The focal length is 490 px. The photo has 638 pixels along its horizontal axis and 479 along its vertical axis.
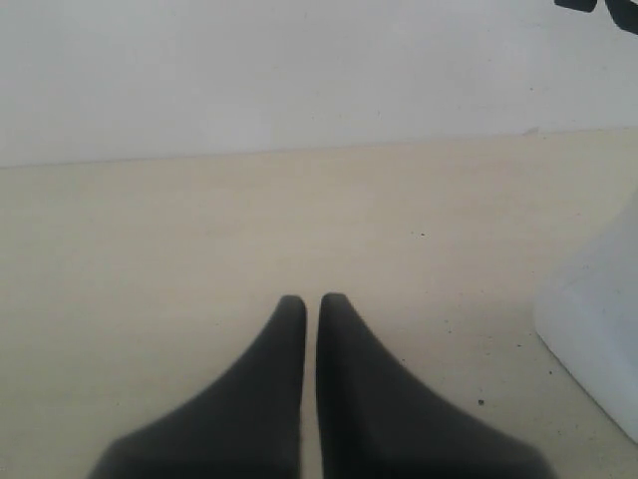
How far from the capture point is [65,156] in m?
0.653

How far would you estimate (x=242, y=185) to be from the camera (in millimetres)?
591

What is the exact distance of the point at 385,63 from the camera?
62.5 cm

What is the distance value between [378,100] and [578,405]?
0.440 m

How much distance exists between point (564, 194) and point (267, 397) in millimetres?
552

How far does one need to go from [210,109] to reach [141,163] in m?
0.119

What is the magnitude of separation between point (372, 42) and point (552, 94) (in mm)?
262

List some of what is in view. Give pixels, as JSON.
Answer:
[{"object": "helmet", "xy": [624, 14]}]

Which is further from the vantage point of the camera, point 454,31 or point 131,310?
point 454,31

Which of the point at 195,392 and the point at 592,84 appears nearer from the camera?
the point at 195,392

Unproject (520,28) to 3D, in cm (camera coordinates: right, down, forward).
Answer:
(25.2, -23.5, 61.7)

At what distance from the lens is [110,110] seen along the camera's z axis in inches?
24.53

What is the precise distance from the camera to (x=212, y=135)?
25.79 inches

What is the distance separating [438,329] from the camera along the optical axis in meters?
0.382

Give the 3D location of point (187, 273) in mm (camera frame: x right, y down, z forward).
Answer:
(-120, 52, 453)

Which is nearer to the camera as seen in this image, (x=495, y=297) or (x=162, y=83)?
(x=495, y=297)

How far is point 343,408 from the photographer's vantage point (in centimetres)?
6.9

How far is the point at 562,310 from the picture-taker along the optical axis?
370 mm
